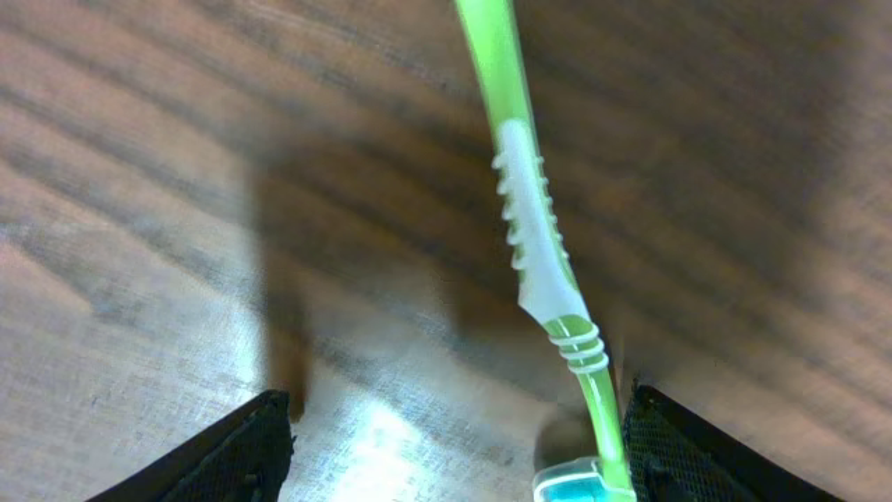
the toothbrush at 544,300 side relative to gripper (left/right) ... right
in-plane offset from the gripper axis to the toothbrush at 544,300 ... 2.0 cm to the right, 2.3 cm up
